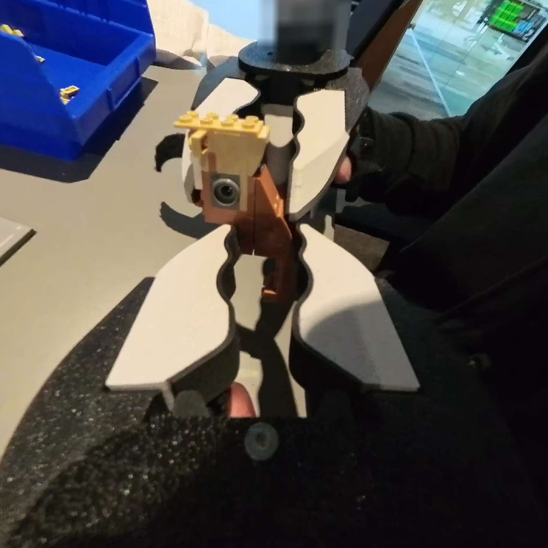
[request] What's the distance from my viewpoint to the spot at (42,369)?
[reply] Looks like 16.6 cm.
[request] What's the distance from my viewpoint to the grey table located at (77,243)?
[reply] Looks like 20.9 cm.
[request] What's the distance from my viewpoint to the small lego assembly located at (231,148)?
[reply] Looks like 10.3 cm.
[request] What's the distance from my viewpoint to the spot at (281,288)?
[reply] Looks like 13.8 cm.
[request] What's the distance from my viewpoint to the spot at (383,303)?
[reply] Looks like 8.6 cm.
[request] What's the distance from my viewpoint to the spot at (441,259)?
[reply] Looks like 22.9 cm.
